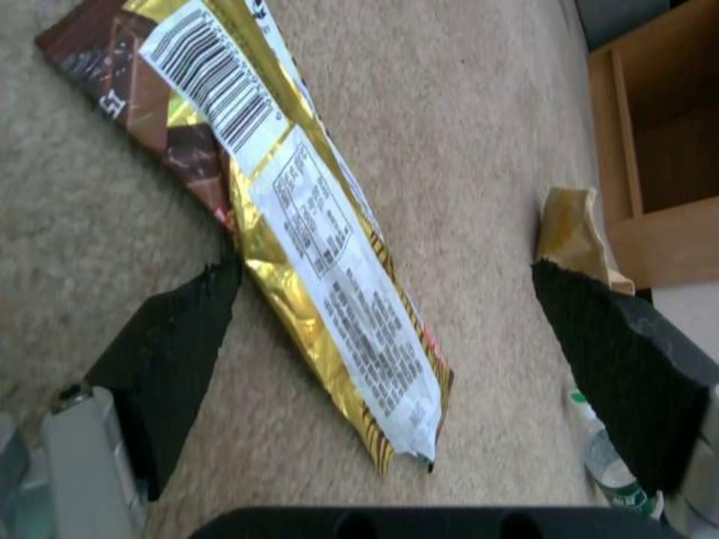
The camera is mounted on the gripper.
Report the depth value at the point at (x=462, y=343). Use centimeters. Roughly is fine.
~25 centimeters
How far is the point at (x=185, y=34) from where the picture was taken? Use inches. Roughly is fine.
~4 inches
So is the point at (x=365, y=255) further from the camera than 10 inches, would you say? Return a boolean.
false
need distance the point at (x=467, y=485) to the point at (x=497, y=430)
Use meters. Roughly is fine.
~0.06 meters
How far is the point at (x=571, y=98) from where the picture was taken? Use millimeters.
~687 millimeters
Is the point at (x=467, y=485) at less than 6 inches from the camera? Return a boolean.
false
